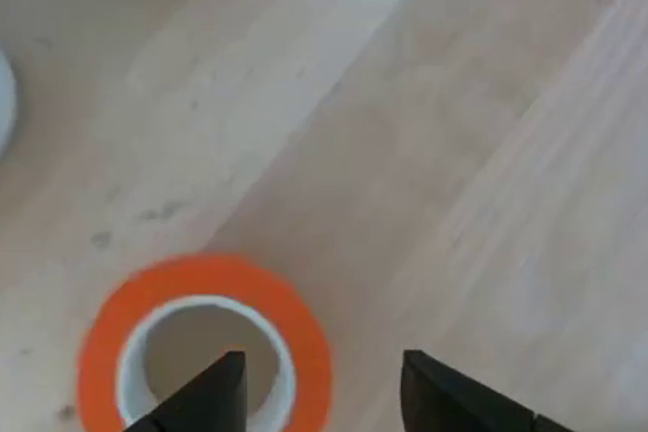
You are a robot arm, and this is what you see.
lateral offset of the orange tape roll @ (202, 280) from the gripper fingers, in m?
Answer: 0.027 metres to the left
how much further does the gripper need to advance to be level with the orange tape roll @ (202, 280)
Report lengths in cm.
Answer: About 1.7 centimetres
